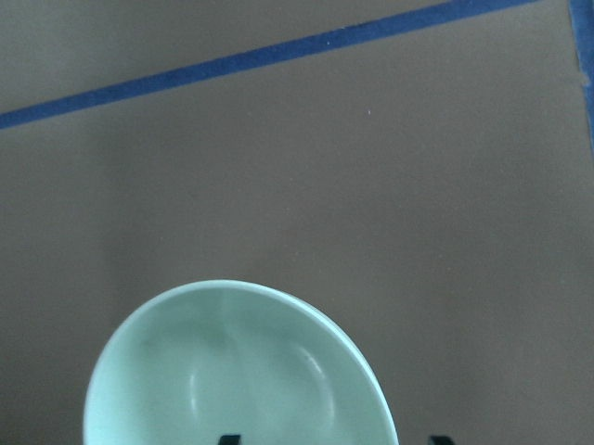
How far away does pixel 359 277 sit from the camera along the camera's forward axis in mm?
216

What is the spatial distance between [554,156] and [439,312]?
0.089m

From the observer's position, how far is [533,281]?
7.70 inches

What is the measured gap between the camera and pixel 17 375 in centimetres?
27.2

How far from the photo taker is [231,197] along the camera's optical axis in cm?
23.5

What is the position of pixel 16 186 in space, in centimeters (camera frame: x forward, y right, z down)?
(27.3, -18.0, -2.2)

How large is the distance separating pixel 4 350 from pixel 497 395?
0.292 m

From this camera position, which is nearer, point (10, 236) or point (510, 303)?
point (510, 303)

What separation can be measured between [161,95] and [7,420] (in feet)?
0.753

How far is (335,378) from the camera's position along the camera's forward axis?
211 mm

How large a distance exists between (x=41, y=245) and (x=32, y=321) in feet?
0.159

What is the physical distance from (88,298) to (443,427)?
0.209 meters

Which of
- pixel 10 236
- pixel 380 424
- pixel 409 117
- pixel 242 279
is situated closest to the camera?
pixel 380 424

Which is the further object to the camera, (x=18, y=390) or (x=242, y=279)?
(x=18, y=390)

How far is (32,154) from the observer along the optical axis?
27.1 cm

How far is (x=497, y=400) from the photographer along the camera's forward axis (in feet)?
0.653

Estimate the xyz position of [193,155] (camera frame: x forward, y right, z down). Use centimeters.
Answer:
(24.1, -5.9, -3.7)

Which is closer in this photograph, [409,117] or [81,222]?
[409,117]

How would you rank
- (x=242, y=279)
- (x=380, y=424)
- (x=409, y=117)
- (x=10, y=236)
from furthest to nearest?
(x=10, y=236)
(x=242, y=279)
(x=409, y=117)
(x=380, y=424)

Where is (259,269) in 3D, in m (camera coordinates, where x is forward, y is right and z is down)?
(0.230, -0.021, 0.026)

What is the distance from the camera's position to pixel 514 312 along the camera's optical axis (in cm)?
19.7

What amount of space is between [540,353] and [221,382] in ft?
0.506

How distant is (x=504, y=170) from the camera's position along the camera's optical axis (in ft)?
0.654
